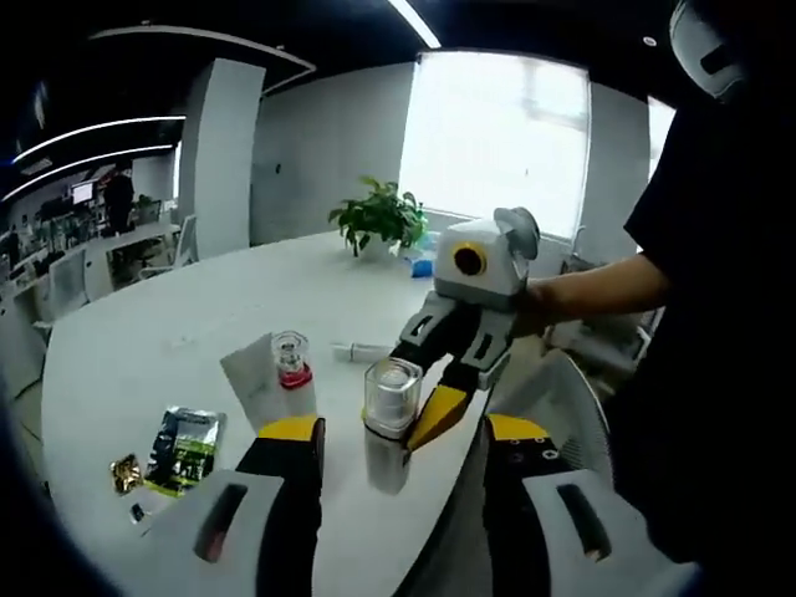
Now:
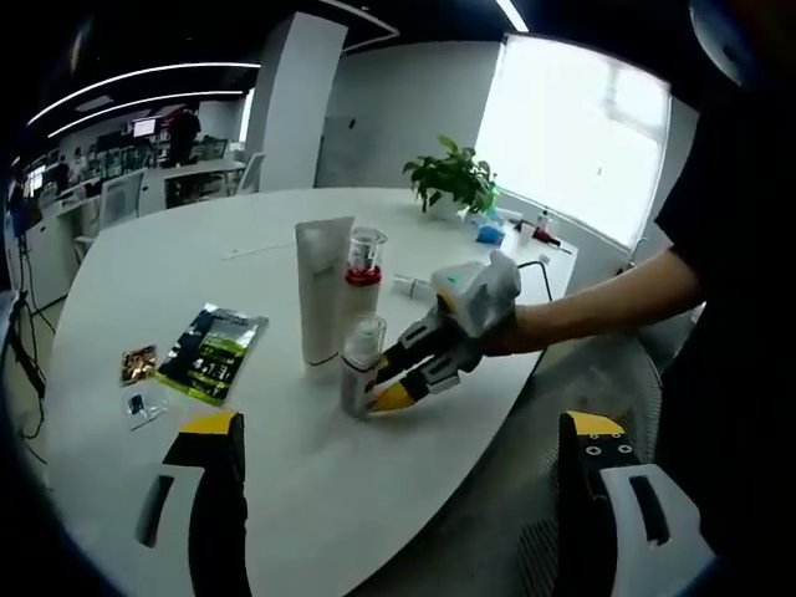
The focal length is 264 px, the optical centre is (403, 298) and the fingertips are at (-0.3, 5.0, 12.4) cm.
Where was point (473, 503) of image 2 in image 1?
[445, 546]
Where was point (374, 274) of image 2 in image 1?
[305, 373]
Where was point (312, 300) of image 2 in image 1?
[253, 413]
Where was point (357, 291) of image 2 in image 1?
[293, 394]
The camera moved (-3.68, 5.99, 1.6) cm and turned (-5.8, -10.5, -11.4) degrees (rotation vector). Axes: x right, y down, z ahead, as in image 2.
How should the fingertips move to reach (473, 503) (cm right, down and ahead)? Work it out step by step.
Match in image 1: (445, 546)
Lens distortion: too large to triangulate
Depth by eye ≈ 19.6 cm
Right of the camera ≈ 7.0 cm
Down from the camera ≈ 20.3 cm
Offset = (right, down, depth) - fingertips = (7.0, 20.3, 19.6) - (-0.3, 5.0, 12.4) = (7.3, 15.3, 7.2) cm
If I closed now, would that point be between the fingertips? no
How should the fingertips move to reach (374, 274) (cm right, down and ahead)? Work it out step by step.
Match in image 1: (305, 373)
Lens distortion: too large to triangulate
Depth by eye ≈ 26.8 cm
Right of the camera = (x - centre x) * depth / focal length = (374 - 403) * 26.8 / 264 = -2.9 cm
Down from the camera = (y - centre y) * depth / focal length = (274 - 298) * 26.8 / 264 = -2.4 cm
Offset = (right, down, depth) - fingertips = (-2.9, -2.4, 26.8) - (-0.3, 5.0, 12.4) = (-2.6, -7.4, 14.4) cm
If I closed now, would that point be between the fingertips? no
